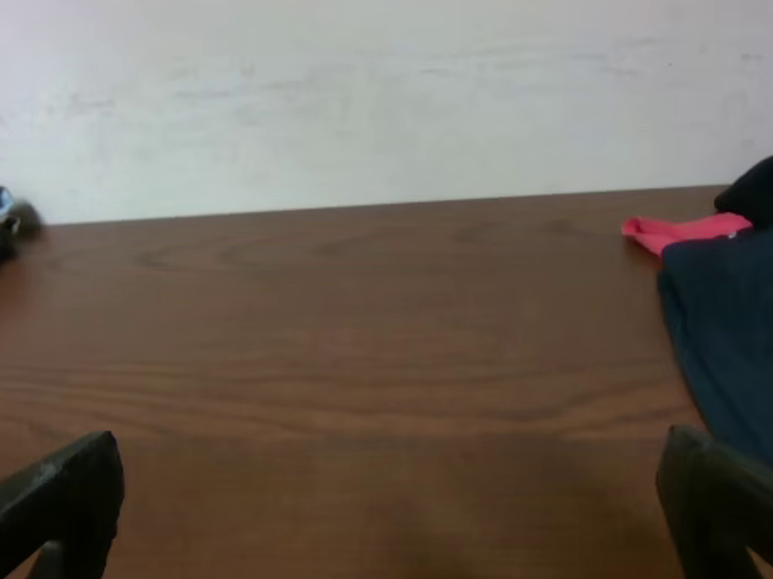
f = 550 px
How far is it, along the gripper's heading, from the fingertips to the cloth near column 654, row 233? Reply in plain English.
It's 372 millimetres.
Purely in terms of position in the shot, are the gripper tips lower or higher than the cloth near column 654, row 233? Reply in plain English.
The gripper tips are lower in the shot.
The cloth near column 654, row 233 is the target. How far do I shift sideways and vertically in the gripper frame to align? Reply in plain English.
It's 229 millimetres to the right and 92 millimetres down.
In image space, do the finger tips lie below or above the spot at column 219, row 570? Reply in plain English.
In the photo, the finger tips are above the spot at column 219, row 570.
